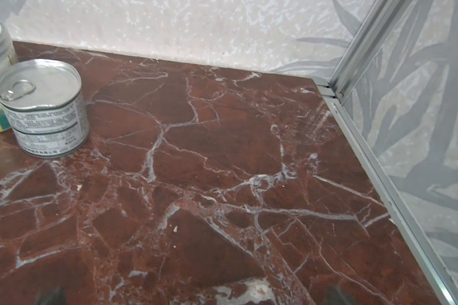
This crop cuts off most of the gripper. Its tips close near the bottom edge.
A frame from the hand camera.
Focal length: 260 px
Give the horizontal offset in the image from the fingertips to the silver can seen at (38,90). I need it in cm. Left by 14.8 cm
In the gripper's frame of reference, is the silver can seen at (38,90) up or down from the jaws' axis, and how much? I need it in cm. Up by 2.8 cm
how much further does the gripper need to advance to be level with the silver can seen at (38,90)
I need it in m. 0.175 m
